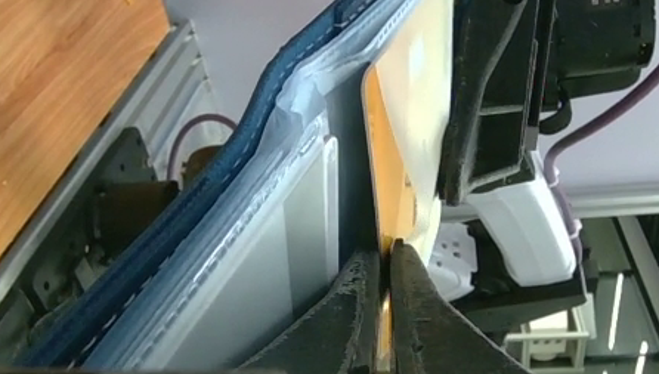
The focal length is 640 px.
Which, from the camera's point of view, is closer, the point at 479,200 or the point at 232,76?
the point at 479,200

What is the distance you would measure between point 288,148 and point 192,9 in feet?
2.258

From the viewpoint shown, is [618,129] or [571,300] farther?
[618,129]

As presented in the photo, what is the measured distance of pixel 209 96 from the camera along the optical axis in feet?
2.620

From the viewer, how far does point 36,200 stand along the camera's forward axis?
0.459 m

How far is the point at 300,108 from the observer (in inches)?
4.29

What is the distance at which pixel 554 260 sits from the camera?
509 mm

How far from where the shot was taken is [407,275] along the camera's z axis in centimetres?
11.6

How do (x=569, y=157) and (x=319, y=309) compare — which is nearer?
(x=319, y=309)

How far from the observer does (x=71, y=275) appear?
48.2cm

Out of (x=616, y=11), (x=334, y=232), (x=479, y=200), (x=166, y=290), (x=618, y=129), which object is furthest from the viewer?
(x=618, y=129)

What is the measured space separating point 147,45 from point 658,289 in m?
4.261

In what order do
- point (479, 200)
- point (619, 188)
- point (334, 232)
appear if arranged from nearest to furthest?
point (334, 232) < point (479, 200) < point (619, 188)

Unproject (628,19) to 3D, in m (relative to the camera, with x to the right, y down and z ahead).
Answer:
(0.142, -0.079, 0.288)

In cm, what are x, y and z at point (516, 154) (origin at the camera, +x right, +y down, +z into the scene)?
(7.1, -1.2, 23.6)

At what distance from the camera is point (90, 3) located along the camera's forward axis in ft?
1.787

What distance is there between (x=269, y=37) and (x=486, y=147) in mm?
568

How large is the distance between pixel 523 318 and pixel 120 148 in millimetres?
381

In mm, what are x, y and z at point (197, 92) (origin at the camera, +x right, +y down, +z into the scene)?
(-152, -111, 763)

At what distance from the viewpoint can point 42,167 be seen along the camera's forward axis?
46.8 cm

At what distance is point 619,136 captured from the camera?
772 millimetres

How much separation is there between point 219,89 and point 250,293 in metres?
0.736
